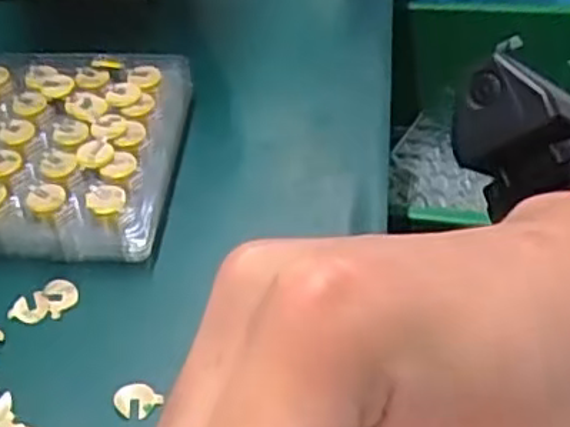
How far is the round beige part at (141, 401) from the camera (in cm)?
33.7
